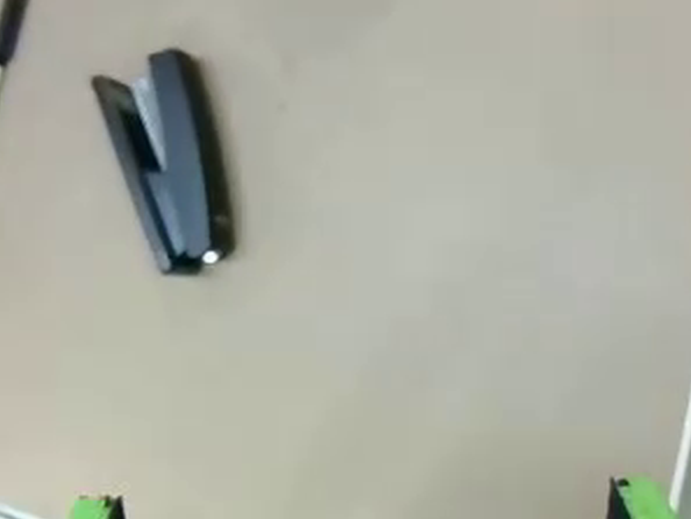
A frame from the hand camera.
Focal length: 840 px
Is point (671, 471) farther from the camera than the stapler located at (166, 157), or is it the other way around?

the stapler located at (166, 157)

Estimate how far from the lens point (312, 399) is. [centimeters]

43 centimeters

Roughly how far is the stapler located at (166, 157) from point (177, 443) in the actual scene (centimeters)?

16 centimeters

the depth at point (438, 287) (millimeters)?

407 millimeters

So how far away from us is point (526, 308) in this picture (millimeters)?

391 millimeters

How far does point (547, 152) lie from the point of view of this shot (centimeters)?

39 centimeters

